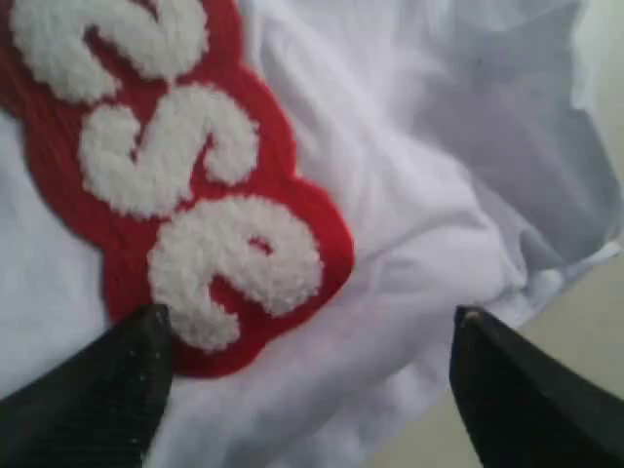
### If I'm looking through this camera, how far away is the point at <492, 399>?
Around 9.7 cm.

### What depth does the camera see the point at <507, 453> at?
Around 9.1 cm.

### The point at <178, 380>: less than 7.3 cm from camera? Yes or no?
No.

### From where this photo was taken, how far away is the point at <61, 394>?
Around 7.7 cm.

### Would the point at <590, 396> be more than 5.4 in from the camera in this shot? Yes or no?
No.

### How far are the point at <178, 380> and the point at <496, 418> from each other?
Around 8.2 cm.

